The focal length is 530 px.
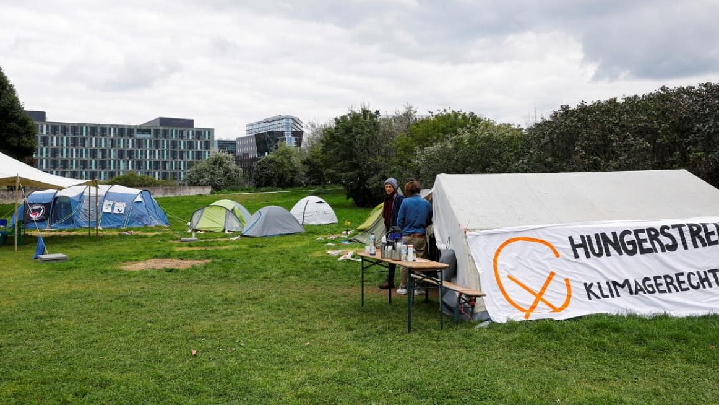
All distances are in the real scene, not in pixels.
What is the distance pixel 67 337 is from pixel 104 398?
197cm

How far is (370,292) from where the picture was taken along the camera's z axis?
788 centimetres

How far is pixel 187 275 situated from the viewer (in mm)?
9648

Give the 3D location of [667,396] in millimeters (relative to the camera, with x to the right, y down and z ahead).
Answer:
(2240, 1407, 3837)

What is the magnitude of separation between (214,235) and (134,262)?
6332mm

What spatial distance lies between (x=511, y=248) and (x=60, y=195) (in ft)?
65.1

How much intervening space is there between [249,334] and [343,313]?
1.39 m

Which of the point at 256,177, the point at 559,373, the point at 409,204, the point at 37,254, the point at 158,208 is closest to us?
the point at 559,373

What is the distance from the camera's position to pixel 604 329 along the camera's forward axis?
17.9 ft

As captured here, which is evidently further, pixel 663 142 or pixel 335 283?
pixel 663 142

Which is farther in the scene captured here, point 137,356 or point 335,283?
point 335,283

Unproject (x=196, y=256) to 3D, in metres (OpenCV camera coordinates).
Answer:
(-3.80, 1.25, 12.29)

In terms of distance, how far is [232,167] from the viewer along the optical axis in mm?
56684

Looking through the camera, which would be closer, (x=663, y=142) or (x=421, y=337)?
(x=421, y=337)

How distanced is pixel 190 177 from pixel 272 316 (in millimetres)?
53769

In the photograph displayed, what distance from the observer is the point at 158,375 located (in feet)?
14.1

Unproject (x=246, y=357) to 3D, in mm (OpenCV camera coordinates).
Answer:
(-1027, 1404, 4789)

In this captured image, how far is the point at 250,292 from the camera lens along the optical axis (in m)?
7.91

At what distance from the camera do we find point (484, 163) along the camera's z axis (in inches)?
793

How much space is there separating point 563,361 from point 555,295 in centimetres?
172

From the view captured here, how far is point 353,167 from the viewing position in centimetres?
3330

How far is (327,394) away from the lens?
3.90m

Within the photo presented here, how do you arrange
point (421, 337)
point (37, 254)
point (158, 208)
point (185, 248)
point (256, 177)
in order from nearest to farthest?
point (421, 337)
point (37, 254)
point (185, 248)
point (158, 208)
point (256, 177)
